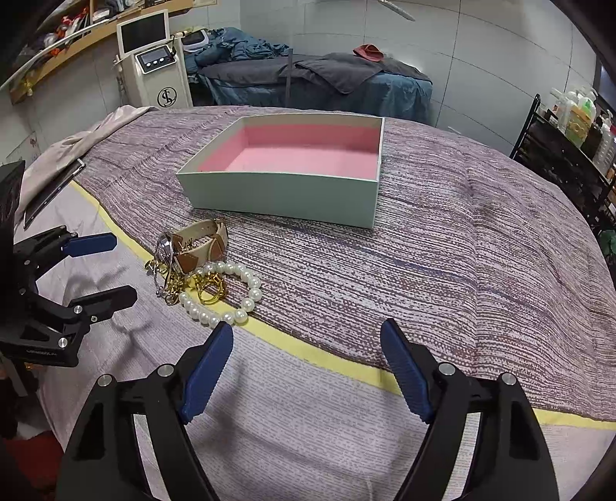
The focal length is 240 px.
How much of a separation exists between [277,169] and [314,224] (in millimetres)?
109

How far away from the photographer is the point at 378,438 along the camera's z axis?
0.097m

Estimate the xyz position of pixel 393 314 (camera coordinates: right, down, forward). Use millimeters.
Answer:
(57, 36, 147)

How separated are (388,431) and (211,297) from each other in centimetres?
15.1

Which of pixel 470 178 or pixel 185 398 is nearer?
pixel 185 398

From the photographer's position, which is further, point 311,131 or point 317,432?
point 311,131

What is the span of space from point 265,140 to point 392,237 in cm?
23.4

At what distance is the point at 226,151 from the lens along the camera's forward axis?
0.909ft

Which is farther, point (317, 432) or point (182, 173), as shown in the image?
point (182, 173)

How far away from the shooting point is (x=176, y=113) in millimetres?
481

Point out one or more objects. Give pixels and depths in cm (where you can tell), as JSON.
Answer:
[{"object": "massage bed", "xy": [327, 77], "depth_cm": 64.2}, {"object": "tan strap", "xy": [200, 242]}, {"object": "pearl bracelet", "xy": [223, 296]}, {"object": "round table", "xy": [462, 250], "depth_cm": 17.0}, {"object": "screen", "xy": [153, 61]}, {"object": "tablet", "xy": [54, 188]}]

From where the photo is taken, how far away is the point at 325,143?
287 mm

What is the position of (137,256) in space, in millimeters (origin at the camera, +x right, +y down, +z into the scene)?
(-178, -3, 201)

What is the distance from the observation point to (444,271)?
0.161 metres

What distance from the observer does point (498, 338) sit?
0.391 feet

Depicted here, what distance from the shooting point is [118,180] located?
27.3 centimetres

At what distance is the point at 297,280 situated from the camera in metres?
0.171

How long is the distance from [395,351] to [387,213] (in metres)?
0.145
